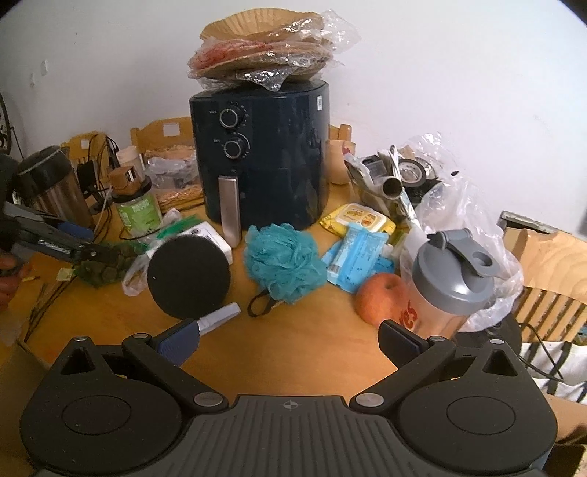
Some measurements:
Question: Depth reading at the spot at pixel (77,290) in centimeters? Tell me briefly.
Answer: About 44.9 centimetres from the camera.

Question: How far back from the spot at pixel (276,86) is the spot at pixel (458,104) along the optical axis in centimeters? Answer in a sentence.
Answer: That's about 21.7 centimetres.

Question: Can you measure the spot at pixel (77,290) to the spot at pixel (139,320) in centimeters? Tell me briefly.
Answer: Straight line: 20.0 centimetres.

Question: Please tell me the depth of the spot at pixel (466,134) as seen from the camera. (Unit: centimeters) Tell me briefly.
Answer: Maybe 60.5 centimetres.

Question: Using depth, how far is the spot at pixel (276,86) from the spot at pixel (466,134) in centimeters? Tell me briefly.
Answer: Just about 59.2 centimetres.

